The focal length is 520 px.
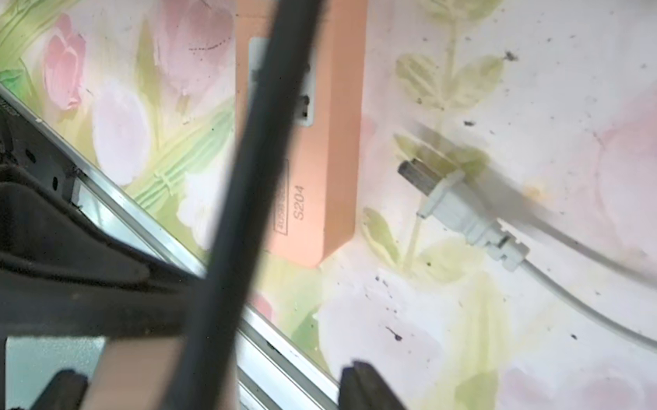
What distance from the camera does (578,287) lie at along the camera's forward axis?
0.230 metres

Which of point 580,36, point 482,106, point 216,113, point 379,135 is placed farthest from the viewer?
point 216,113

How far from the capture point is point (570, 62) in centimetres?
20.4

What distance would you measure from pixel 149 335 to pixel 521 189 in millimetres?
167

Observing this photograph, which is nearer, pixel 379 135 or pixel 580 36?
pixel 580 36

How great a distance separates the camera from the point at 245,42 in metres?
0.227

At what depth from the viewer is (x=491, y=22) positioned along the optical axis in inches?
8.29

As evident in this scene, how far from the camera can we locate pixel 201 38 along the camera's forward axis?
27.5 cm

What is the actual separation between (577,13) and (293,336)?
0.652 feet

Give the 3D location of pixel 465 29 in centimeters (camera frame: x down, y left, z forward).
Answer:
(-6.5, -5.2, 21.5)

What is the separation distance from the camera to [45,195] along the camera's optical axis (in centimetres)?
13.0

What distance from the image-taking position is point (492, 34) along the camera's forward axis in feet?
0.694

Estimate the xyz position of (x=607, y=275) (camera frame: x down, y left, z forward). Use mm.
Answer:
(20, -96, 224)

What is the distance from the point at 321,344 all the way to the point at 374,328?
35mm

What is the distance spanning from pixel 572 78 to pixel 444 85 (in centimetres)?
4.4

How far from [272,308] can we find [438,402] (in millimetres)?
90

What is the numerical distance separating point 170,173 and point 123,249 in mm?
206

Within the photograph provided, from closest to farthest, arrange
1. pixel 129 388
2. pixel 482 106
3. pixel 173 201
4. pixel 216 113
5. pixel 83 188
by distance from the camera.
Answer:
pixel 129 388, pixel 482 106, pixel 216 113, pixel 173 201, pixel 83 188

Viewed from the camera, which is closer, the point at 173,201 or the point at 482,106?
the point at 482,106

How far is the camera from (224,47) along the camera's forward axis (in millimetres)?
269

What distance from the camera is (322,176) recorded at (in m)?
0.228

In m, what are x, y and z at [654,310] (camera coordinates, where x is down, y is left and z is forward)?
(0.030, -0.108, 0.221)

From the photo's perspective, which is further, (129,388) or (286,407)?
(286,407)
